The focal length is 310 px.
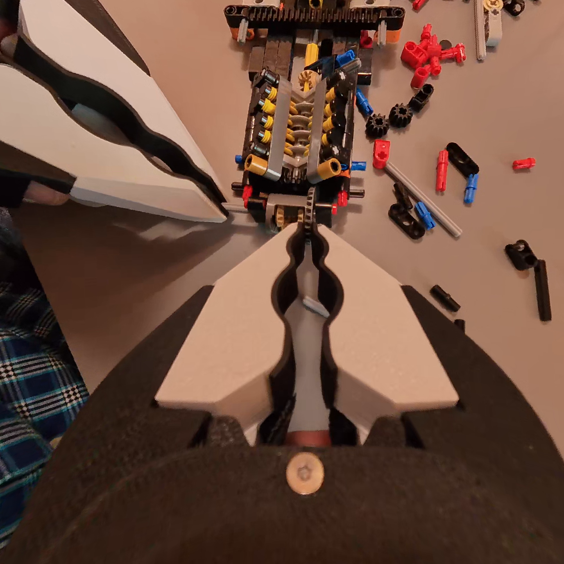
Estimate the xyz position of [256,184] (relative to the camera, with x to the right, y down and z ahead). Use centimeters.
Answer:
(-1.2, -5.0, 15.9)

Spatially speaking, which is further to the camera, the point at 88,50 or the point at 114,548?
the point at 88,50

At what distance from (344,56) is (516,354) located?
17.8cm

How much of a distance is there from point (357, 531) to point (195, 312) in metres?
0.060

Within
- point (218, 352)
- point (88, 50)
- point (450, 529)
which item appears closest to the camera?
point (450, 529)

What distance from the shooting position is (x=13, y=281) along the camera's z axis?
26.6 centimetres

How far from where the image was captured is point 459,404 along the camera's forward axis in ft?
0.207

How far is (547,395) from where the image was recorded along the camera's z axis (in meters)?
0.147

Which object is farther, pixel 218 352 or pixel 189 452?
pixel 218 352

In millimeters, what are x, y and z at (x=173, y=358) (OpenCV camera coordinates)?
(-24, 17, 76)

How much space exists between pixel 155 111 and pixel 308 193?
0.074 m

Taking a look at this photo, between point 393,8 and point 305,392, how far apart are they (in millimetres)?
212

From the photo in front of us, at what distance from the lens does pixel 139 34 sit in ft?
0.638

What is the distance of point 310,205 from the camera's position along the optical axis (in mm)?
143

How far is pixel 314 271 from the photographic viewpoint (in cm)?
16.5

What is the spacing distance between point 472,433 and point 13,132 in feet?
0.493

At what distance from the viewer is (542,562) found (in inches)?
1.63

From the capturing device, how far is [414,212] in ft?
0.540

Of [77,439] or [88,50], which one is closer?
[77,439]

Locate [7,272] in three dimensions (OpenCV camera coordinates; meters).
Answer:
(-0.212, -0.009, 0.266)

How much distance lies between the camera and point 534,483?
0.051 m

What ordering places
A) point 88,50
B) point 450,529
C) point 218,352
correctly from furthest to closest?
1. point 88,50
2. point 218,352
3. point 450,529
